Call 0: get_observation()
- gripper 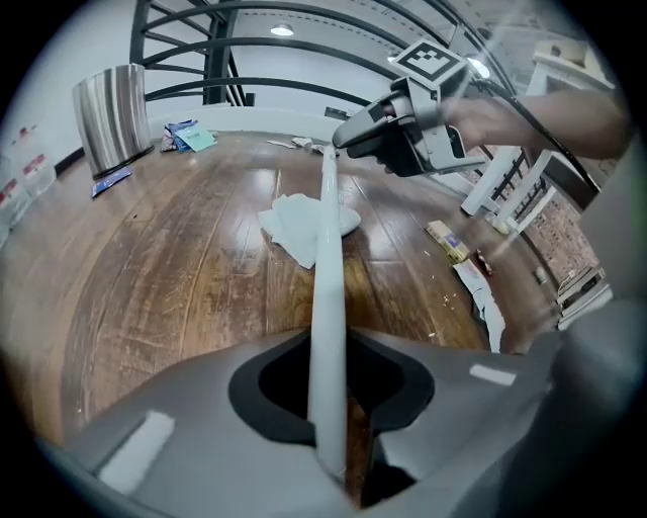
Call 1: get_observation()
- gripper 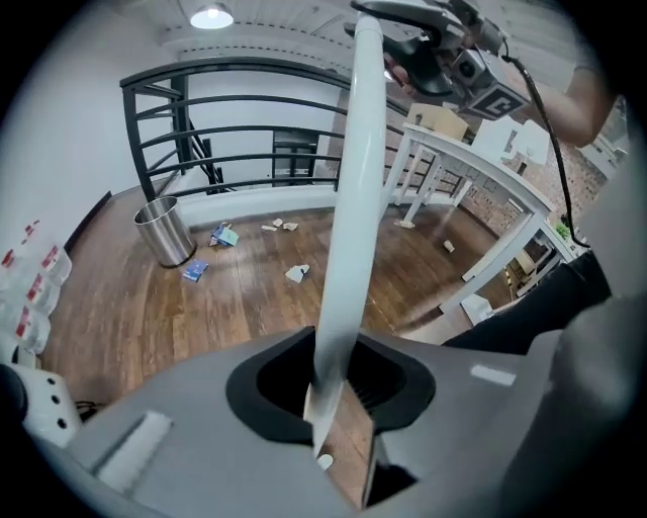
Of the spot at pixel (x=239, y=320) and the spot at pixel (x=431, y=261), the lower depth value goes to the spot at pixel (x=239, y=320).
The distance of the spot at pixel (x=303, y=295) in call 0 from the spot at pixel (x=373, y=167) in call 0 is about 50.9 centimetres.
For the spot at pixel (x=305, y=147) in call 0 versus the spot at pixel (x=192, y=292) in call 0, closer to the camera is the spot at pixel (x=192, y=292) in call 0.
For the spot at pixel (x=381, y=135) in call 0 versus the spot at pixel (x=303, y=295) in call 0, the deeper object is the spot at pixel (x=381, y=135) in call 0.
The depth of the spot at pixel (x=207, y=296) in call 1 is 56.7 centimetres.
